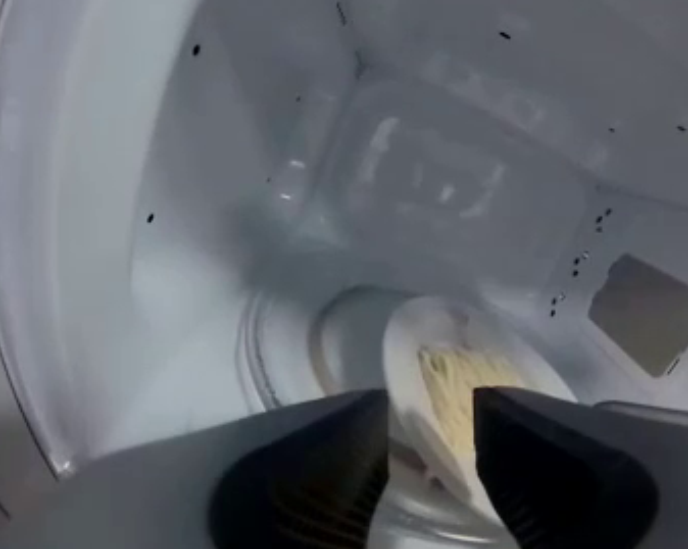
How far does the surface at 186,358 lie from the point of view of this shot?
12.9 cm.
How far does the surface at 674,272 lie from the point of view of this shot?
14.1 cm.
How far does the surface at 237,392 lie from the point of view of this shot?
12.5 cm.
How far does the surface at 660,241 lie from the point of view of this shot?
16.0 cm.
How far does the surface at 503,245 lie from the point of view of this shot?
29.0 cm.
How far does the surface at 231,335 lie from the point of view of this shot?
15.0 cm.
